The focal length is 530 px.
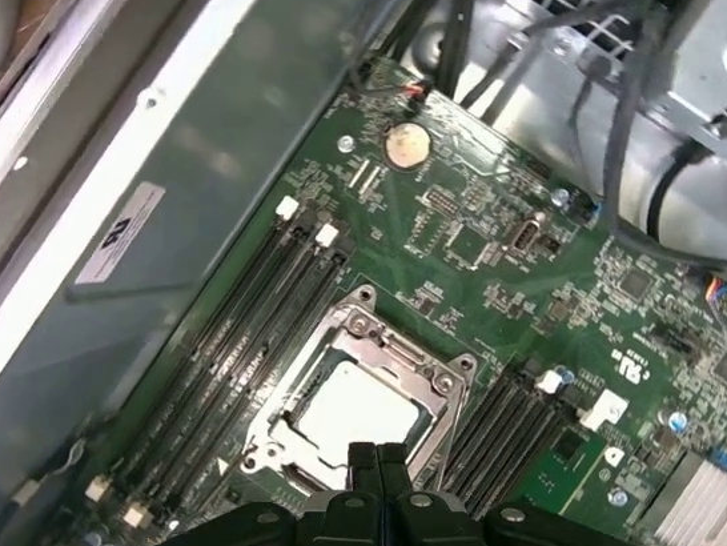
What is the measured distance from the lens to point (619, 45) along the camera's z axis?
240 mm

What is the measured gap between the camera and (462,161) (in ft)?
0.798

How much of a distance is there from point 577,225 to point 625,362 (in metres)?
0.067

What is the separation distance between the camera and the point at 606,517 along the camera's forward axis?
0.248 meters

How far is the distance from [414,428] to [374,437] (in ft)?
0.060

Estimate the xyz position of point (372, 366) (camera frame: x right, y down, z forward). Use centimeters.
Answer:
(0.4, 4.1, 23.5)

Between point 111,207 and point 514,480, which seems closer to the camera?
point 111,207

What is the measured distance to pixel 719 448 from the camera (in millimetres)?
249

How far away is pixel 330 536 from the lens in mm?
98

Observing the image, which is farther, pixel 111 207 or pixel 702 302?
pixel 702 302

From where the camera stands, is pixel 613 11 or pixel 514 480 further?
pixel 514 480

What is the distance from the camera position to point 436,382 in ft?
0.778

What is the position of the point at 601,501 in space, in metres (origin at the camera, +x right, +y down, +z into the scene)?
(0.109, 0.105, 0.248)

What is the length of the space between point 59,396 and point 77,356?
2.2cm

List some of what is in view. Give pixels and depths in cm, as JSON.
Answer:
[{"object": "cpu cover", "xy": [440, 381], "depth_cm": 23.7}]

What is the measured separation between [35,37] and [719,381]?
36.9 centimetres

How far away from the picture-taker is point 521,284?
0.245 m

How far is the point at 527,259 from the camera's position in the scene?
0.803 ft
